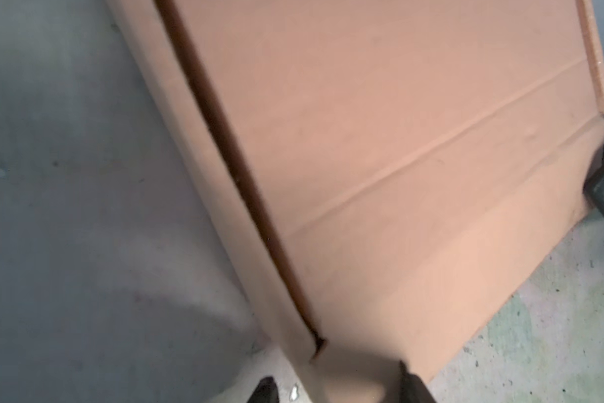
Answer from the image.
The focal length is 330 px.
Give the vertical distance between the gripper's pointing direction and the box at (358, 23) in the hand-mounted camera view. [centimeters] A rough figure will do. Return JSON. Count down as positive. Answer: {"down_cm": -9}
